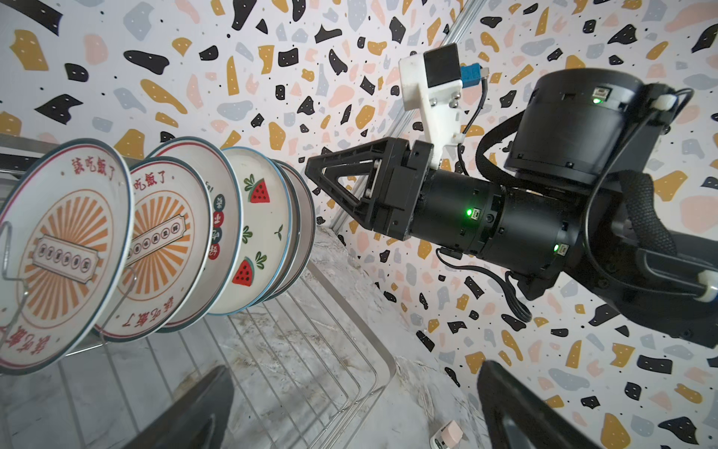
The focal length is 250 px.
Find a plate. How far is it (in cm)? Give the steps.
Pixel: (68, 209)
Opposite edges: (66, 143), (66, 351)
Apparent size = 351 - 143 = 208 px
Physical size ≈ 17.3 cm
Depth = focal length * physical size / apparent size = 250 * 17.3 / 208 = 20.8 cm
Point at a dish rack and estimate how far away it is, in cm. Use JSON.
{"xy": [307, 360], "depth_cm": 39.0}
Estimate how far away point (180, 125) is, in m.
0.442
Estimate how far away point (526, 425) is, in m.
0.068
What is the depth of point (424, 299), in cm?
71.6
